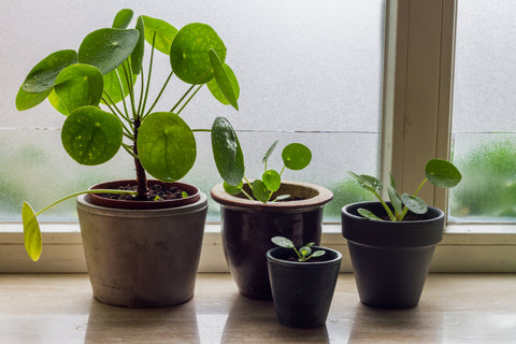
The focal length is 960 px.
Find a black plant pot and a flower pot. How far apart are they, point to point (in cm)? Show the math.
Black plant pot: at (390, 254), depth ≈ 102.3 cm
Flower pot: at (142, 251), depth ≈ 101.6 cm
Gap across the image ≈ 26.3 cm
Depth gap = 102.3 - 101.6 = 0.7 cm
Straight-line distance = sqrt(gap across the image^2 + depth gap^2) = sqrt(26.3^2 + 0.7^2) = 26.3 cm
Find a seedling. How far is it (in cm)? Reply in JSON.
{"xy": [406, 200], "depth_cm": 103.0}
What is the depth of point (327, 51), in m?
1.162
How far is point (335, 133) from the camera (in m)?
1.182
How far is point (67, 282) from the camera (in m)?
1.127
